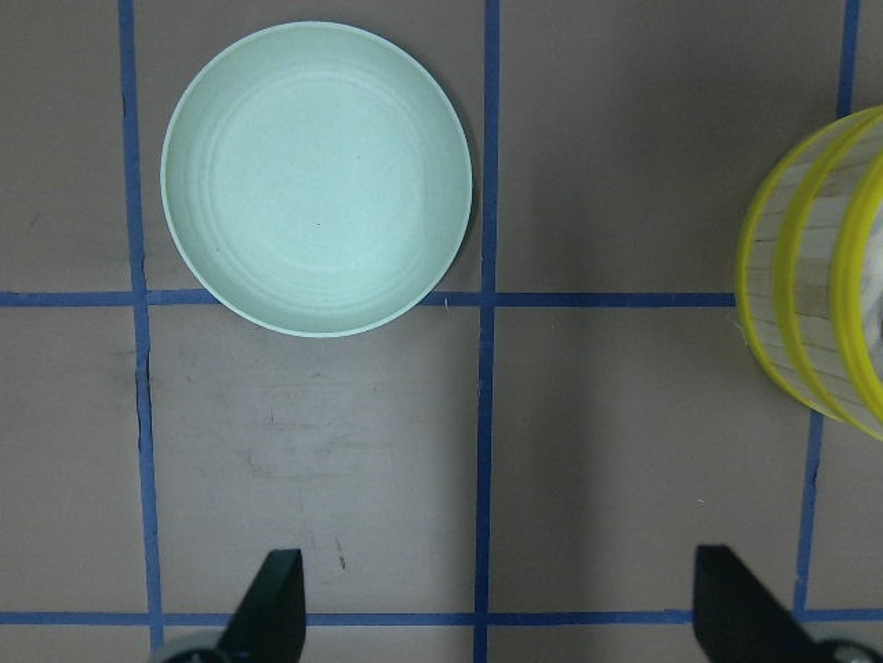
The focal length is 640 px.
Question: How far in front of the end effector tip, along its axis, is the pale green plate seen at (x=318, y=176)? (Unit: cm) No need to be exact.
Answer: 29 cm

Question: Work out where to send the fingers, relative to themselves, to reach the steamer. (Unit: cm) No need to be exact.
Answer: 20 cm right / 6 cm up / 21 cm forward

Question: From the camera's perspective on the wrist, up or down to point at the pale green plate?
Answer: up

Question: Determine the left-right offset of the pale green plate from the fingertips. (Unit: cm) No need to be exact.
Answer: 10 cm left

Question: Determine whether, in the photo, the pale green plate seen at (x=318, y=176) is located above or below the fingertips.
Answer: above

